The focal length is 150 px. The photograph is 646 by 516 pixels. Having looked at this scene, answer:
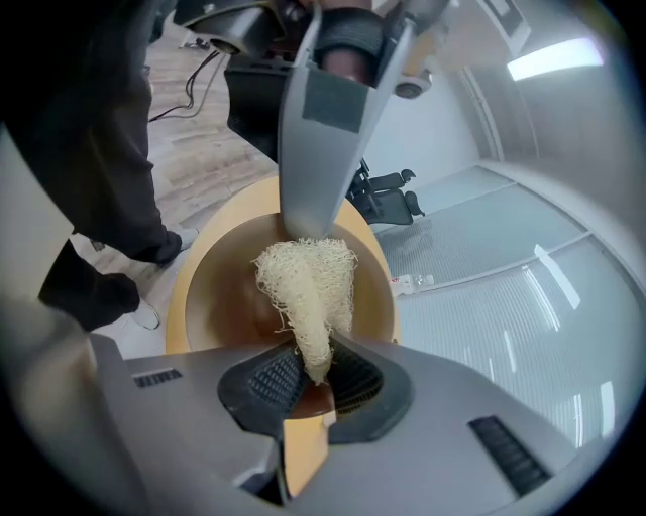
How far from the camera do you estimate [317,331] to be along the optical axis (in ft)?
0.286

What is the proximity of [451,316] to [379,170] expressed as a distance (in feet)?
8.728

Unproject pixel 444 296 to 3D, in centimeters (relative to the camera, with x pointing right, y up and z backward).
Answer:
(81.4, -27.7, -83.8)

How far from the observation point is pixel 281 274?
0.089 m

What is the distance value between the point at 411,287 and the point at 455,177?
2873 mm

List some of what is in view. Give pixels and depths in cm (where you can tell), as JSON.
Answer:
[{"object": "pale loofah scrubber", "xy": [309, 282], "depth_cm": 9.1}, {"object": "tan wooden bowl", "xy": [218, 293]}]

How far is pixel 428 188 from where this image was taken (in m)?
2.209

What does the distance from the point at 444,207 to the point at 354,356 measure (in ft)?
7.511

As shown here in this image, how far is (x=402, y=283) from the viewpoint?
43.8cm

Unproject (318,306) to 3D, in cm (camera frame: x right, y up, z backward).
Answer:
(-0.2, -3.1, -9.0)

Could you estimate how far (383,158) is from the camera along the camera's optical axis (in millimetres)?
2364

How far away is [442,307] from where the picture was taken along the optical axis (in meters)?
0.792

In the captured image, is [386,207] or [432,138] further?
[432,138]

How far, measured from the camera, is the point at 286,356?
2.88 inches

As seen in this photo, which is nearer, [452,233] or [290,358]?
[290,358]

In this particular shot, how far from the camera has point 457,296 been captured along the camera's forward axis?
30.43 inches

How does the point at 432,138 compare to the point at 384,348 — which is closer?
the point at 384,348

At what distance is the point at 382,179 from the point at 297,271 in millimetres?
2440
